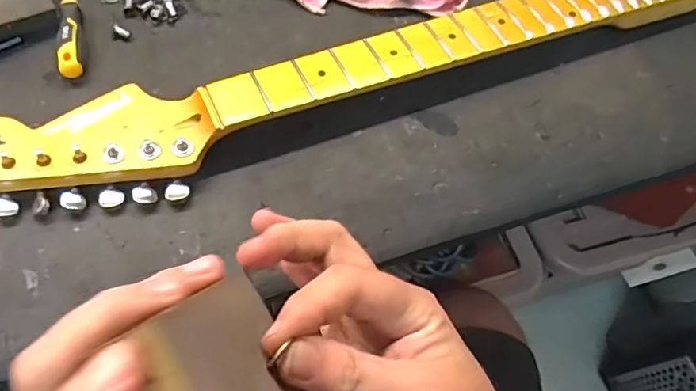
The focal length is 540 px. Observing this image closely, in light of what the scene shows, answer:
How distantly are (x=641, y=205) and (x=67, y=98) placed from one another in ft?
2.75

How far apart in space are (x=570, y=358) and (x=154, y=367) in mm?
1245

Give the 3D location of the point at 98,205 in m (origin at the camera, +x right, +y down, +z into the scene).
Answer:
(-0.178, 0.007, 0.362)

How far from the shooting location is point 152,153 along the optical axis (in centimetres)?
36.4

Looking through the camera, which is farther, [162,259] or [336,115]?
[336,115]

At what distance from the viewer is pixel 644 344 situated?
1.14 meters

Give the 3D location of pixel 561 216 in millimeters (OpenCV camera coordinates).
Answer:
(320, 33, 878)

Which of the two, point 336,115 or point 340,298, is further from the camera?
point 336,115

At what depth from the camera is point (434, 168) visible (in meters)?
0.43

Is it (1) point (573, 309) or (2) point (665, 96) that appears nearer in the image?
(2) point (665, 96)

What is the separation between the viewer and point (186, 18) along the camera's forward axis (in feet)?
1.50

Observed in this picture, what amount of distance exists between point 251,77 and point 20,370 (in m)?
0.28

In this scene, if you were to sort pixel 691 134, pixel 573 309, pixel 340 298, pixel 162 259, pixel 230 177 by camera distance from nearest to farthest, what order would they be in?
pixel 340 298 → pixel 162 259 → pixel 230 177 → pixel 691 134 → pixel 573 309

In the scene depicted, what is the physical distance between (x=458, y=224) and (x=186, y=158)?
20.2 centimetres

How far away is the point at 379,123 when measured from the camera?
438 millimetres

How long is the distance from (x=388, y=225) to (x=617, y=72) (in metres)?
0.26

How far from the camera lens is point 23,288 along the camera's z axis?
330mm

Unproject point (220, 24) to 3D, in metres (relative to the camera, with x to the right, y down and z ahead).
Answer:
(-0.113, -0.149, 0.460)

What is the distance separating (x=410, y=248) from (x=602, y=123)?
0.663 feet

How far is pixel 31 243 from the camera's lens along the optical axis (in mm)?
345

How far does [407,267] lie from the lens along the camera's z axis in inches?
30.22

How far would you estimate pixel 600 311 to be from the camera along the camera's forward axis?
1.22 m

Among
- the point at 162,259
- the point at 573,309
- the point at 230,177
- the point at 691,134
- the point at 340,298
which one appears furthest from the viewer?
the point at 573,309
